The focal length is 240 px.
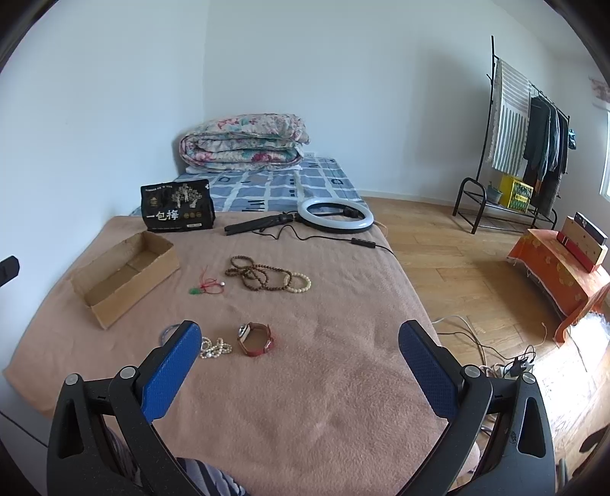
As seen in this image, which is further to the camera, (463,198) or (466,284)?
(463,198)

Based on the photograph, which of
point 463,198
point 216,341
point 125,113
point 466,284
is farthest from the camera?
point 463,198

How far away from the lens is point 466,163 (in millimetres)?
1617

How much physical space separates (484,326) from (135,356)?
116.3 cm

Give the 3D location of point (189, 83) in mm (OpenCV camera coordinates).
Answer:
(-719, -1108, 1107)

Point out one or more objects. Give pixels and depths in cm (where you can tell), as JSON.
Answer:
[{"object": "pearl bracelet", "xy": [215, 347]}, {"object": "red-strap watch", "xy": [256, 338], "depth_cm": 37.0}, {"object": "clothes rack", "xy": [522, 153]}, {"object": "orange-covered stand", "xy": [561, 267]}, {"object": "green pendant", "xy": [196, 291], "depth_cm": 45.4}, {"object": "open cardboard box", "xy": [122, 277], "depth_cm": 45.8}]

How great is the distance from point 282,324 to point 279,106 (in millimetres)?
1576

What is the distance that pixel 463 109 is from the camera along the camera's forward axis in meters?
1.345

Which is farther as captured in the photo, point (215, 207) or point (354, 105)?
point (354, 105)

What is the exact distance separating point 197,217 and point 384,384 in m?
0.632

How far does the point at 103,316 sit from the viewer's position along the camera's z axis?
32.1 cm

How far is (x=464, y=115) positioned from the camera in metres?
1.372

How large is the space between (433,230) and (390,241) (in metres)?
0.445

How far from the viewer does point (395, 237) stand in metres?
1.307

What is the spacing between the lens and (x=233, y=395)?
11.16 inches

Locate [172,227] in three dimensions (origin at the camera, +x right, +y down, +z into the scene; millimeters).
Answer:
(-389, -81, 641)

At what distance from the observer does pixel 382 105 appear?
4.679 ft

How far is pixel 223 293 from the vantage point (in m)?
0.455
